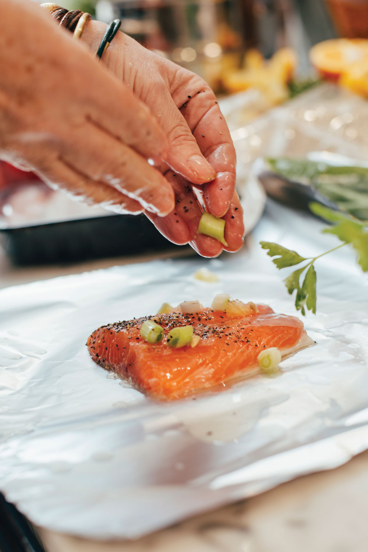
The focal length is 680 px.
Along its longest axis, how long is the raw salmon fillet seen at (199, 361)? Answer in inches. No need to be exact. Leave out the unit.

5

